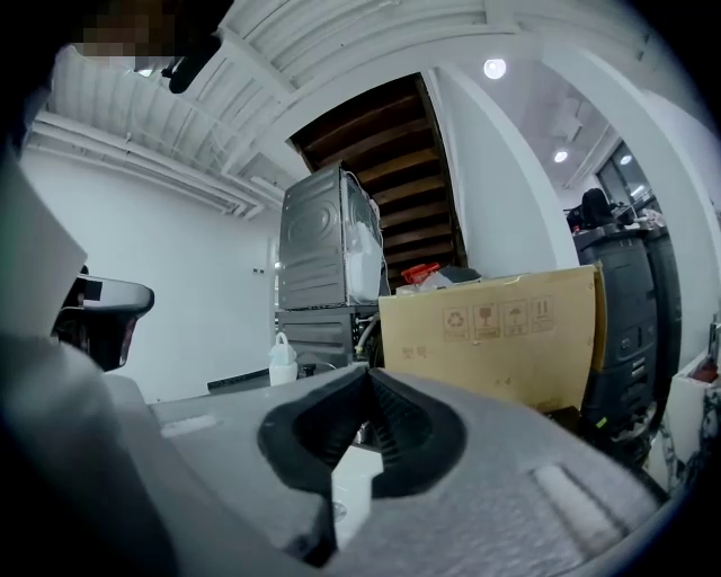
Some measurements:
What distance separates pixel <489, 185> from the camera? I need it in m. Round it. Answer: 0.80 metres
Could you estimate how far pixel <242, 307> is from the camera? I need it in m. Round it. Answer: 2.03 metres
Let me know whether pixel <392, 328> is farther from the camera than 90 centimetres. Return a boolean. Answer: false
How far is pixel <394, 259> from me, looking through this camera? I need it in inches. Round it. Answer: 95 inches
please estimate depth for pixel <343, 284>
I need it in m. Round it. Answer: 0.77 metres
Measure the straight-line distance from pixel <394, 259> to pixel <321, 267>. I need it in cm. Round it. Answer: 174 centimetres
